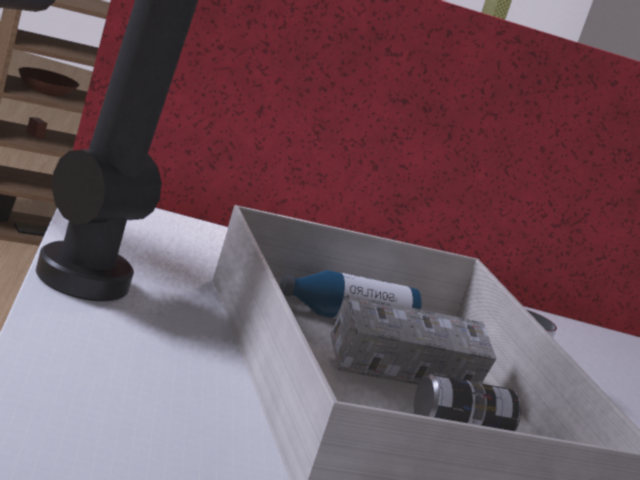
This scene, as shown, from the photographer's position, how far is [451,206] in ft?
6.990

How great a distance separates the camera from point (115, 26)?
1984 millimetres

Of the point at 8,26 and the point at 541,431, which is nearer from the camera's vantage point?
the point at 541,431

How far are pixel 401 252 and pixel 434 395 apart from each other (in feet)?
1.303

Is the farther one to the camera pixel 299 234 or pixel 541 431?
pixel 299 234

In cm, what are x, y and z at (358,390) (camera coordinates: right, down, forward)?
(5.0, 19.4, 153.3)

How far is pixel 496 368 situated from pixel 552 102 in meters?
0.584

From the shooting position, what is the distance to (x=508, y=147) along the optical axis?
2.104m

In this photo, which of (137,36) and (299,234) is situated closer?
(137,36)

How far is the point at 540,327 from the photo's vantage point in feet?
5.321

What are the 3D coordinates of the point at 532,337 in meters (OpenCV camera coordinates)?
(0.293, 0.134, 1.637)

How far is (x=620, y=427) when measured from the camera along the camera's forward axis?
4.594 ft

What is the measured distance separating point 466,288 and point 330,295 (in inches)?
10.32

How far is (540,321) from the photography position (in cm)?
177.9

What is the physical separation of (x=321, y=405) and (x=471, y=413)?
12.37 inches

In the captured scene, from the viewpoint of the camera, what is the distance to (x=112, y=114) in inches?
58.96

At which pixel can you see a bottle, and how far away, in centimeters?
(338, 285), 171.7 centimeters

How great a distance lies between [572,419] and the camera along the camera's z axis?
150.1 centimetres
